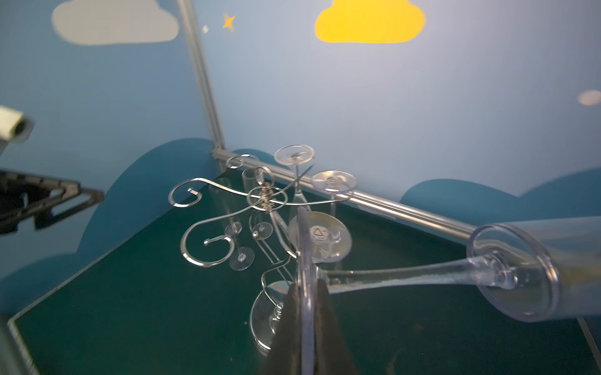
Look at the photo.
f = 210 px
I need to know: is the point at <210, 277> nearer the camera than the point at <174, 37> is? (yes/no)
Yes.
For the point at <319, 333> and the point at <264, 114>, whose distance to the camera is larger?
The point at <264, 114>.
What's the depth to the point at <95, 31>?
Roughly 56 centimeters.
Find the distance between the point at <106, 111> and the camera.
Roughly 61 centimeters.
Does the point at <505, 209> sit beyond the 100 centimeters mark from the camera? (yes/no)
No.
